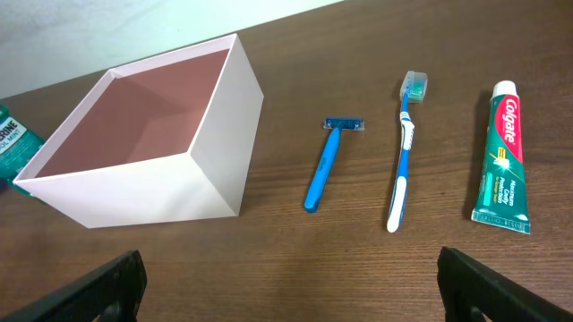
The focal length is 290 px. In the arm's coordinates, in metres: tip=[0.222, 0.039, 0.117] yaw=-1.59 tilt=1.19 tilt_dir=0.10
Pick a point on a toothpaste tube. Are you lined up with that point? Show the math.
Toothpaste tube: at (500, 210)
Spot straight below the gripper: below the picture
Gap right in the picture ≈ 0.122 m
Gap up in the picture ≈ 0.073 m
Picture right, in the arm's axes = (cos(yaw), sin(yaw)) = (cos(-1.59), sin(-1.59)) = (-0.019, -1.000)
Picture up, in the arm's axes = (-sin(yaw), cos(yaw)) = (1.000, -0.019)
Move = gap right * picture right + gap up * picture up = 0.122 * (-0.019, -1.000) + 0.073 * (1.000, -0.019) = (0.071, -0.123) m
Target = tip + move = (0.222, 0.039) + (0.071, -0.123) = (0.293, -0.084) m
Length of the move = sqrt(0.071^2 + (-0.123)^2) = 0.142 m
Lined up (within 0.02 m)? 0.142 >= 0.02, so no
